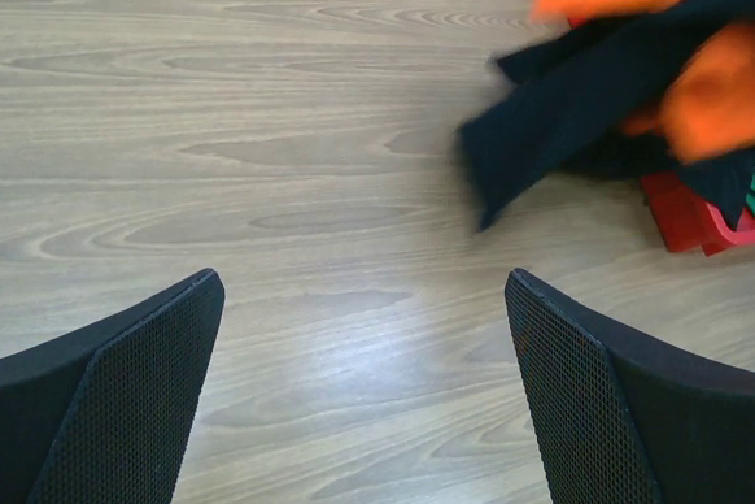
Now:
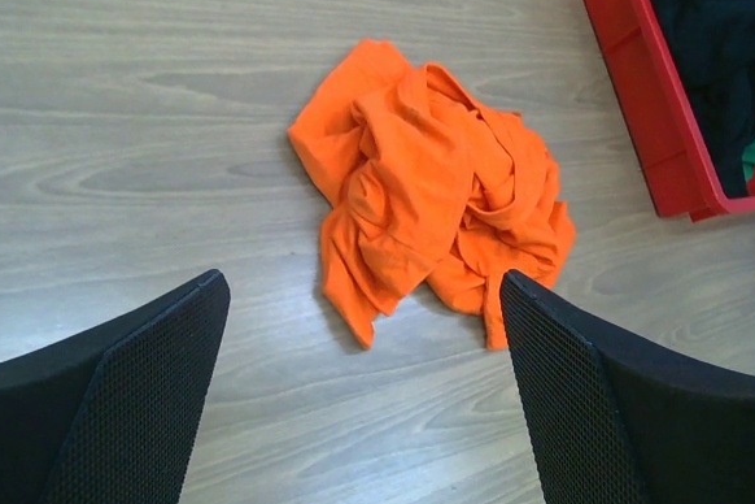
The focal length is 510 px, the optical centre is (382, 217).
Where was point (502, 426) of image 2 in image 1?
[511, 457]
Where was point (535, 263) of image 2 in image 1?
hidden
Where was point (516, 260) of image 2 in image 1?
hidden
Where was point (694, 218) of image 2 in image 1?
[707, 252]
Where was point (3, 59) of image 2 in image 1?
[70, 140]
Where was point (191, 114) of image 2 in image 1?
[219, 177]
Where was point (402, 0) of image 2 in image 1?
[406, 68]
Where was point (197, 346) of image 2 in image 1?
on the gripper
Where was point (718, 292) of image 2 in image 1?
[742, 327]
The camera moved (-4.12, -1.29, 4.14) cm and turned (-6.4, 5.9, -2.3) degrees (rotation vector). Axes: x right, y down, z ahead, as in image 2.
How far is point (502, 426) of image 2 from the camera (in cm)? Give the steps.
In image 1: (511, 457)
Lens distortion: small
With the camera's turn undone = (511, 457) rotated by (6.4, -5.9, 2.3) degrees = (444, 390)
Parallax in x = 444 − 502 = -58 px
Pixels from centre = 444 − 382 = 62 px
Depth = (focal length × move right − pixels from centre × move ahead) ÷ parallax = (510 × (-4.12) − 62 × 4.14) ÷ (-58) = (-2101.2 − 256.68) ÷ (-58) = -2357.88 ÷ (-58) = 40.7 cm
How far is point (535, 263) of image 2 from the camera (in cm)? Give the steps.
In image 1: hidden, so can't triangulate
Estimated depth ≈ 41.9 cm
